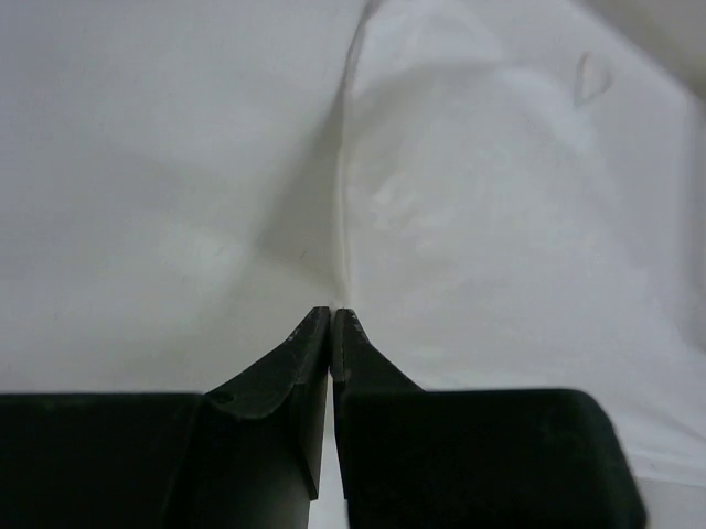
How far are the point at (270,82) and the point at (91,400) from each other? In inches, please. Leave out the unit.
11.4

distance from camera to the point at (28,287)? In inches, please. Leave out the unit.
8.6

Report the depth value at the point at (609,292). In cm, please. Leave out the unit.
43.9

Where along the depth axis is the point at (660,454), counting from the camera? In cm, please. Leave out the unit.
45.8

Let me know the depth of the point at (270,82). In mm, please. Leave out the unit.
287

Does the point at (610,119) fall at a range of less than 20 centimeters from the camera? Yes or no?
No

